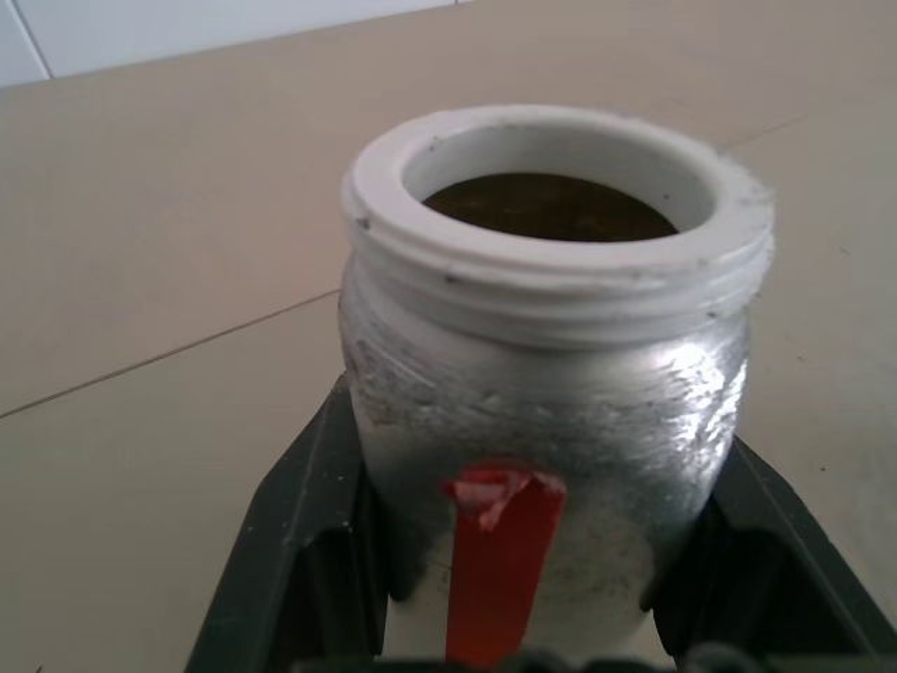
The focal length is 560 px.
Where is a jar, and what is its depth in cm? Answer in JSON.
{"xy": [586, 363], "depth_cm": 5.0}
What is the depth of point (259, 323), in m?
0.20
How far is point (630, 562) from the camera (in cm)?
6.1
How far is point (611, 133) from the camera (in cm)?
6.3
